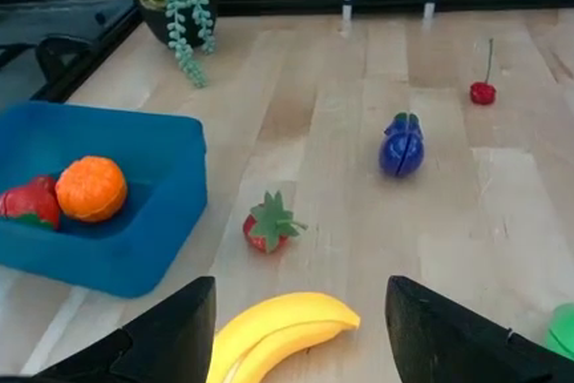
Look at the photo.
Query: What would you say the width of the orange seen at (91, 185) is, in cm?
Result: 5.0
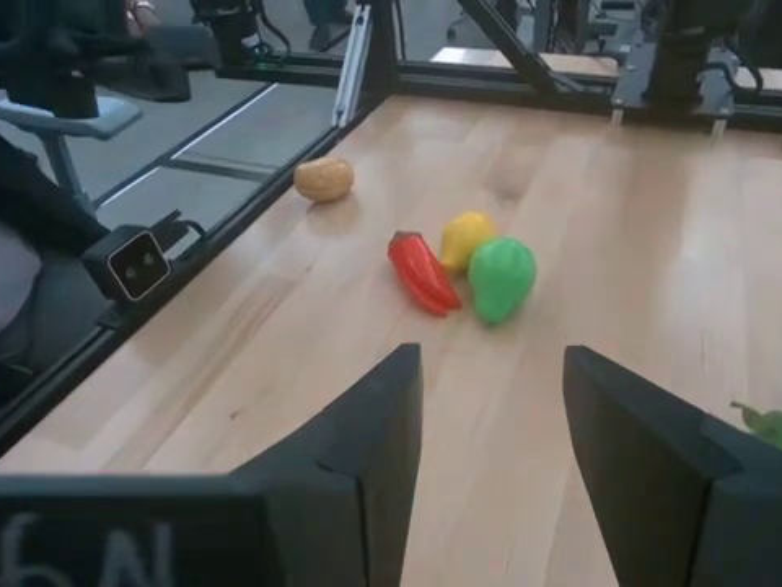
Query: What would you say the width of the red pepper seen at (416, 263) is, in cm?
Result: 3.1
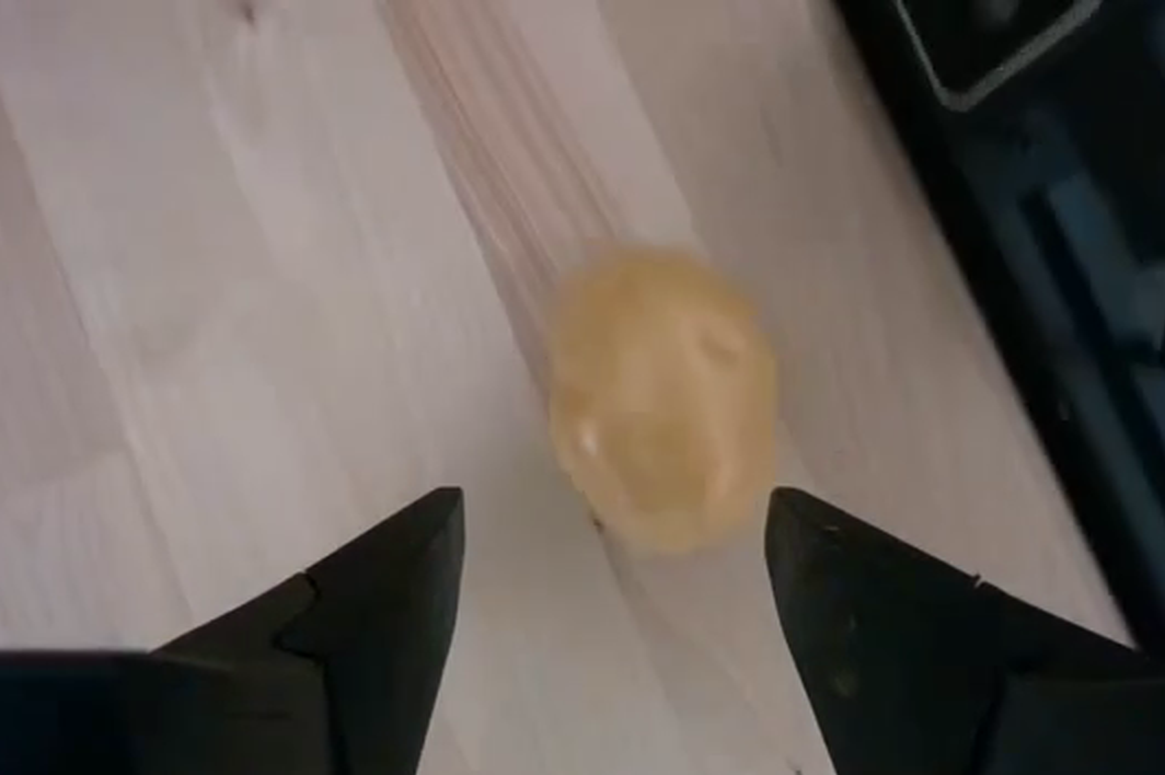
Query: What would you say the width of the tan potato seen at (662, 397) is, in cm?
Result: 4.3
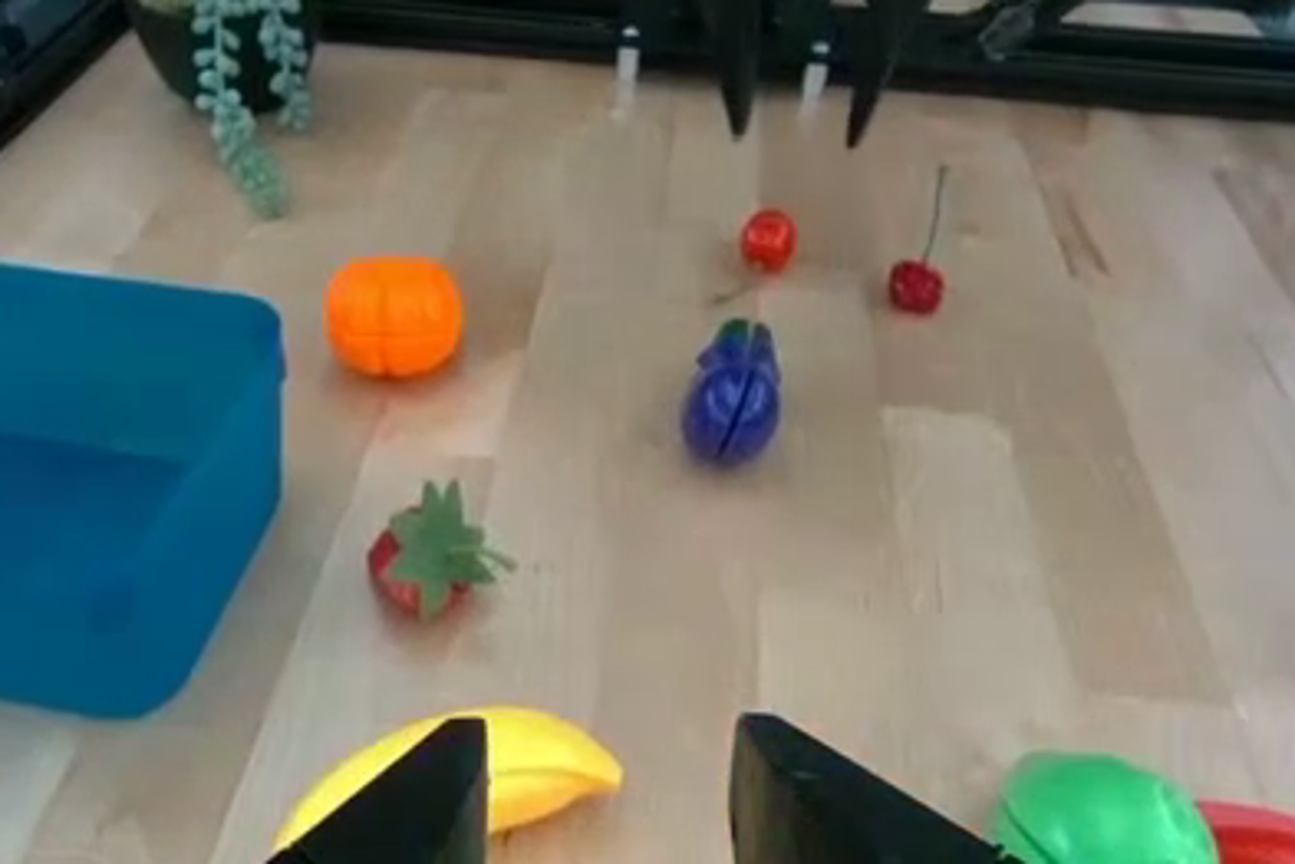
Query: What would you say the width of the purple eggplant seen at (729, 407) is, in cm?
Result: 3.0
